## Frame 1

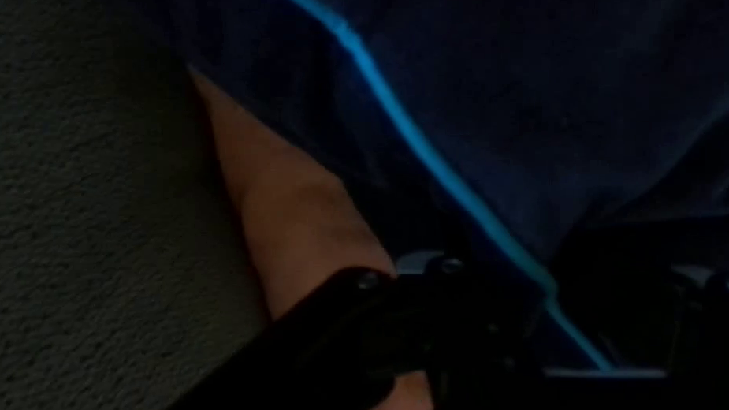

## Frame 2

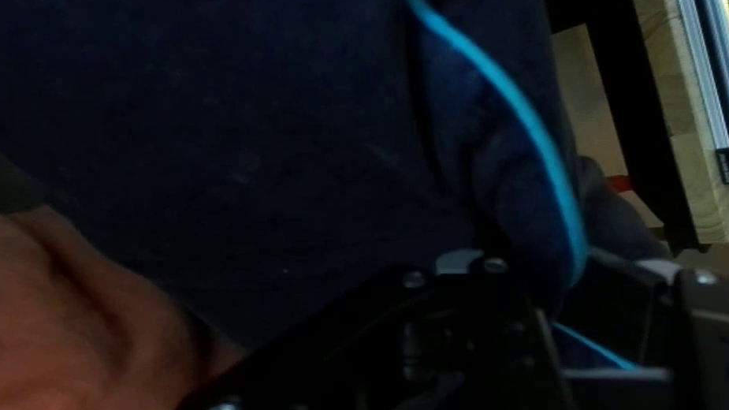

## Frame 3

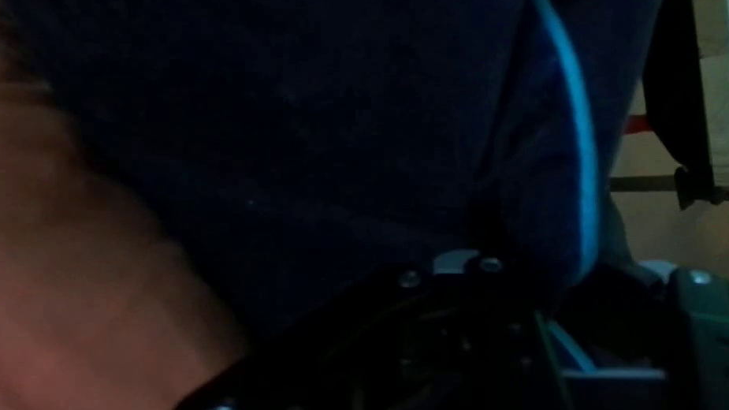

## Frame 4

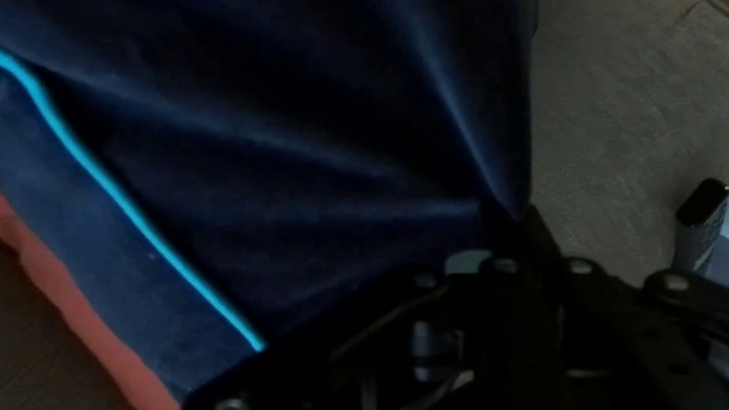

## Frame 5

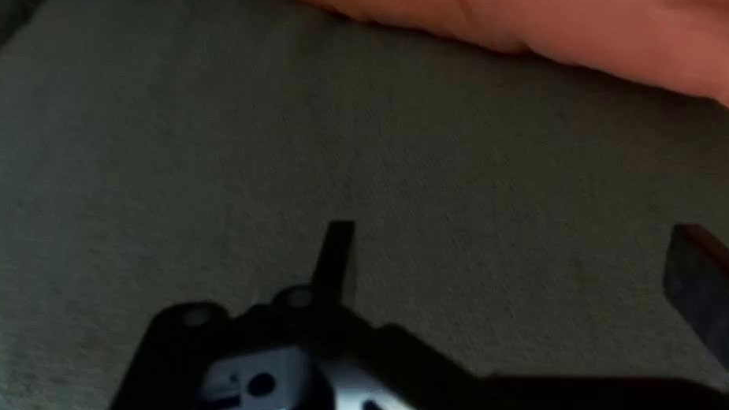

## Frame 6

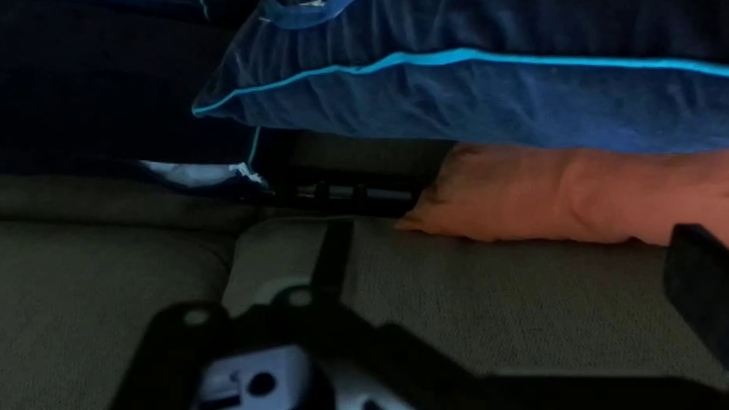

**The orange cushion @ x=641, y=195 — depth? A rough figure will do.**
16in

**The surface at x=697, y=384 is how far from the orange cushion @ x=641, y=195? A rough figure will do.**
13in

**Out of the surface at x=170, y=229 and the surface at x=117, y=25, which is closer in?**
The surface at x=117, y=25

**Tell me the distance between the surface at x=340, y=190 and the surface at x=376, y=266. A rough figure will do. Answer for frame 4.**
1in

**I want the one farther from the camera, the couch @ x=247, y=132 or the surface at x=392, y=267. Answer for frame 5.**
The couch @ x=247, y=132

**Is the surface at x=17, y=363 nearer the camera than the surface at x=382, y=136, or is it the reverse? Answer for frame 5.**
The surface at x=17, y=363

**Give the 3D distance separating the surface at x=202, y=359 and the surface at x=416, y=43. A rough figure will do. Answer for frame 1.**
6in

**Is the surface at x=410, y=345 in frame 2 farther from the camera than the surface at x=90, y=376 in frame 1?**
Nope

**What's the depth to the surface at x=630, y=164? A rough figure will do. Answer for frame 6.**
16in

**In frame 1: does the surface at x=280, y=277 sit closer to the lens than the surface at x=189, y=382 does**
Nope

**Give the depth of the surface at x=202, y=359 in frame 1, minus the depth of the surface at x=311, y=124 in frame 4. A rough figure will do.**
3in

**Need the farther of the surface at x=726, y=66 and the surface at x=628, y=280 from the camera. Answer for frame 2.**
The surface at x=726, y=66

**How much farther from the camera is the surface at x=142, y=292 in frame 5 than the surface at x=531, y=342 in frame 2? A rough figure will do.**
7in

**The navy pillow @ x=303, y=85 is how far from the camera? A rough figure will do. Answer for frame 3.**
6in

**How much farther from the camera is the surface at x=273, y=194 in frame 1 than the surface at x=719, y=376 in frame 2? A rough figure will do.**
7in

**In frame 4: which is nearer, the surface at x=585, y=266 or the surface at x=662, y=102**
The surface at x=585, y=266

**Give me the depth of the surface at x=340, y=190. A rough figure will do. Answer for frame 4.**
6in

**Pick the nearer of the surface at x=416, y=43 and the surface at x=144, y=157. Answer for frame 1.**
The surface at x=416, y=43

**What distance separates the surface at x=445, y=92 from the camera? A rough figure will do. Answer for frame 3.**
5in

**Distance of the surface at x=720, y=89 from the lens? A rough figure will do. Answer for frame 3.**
19in

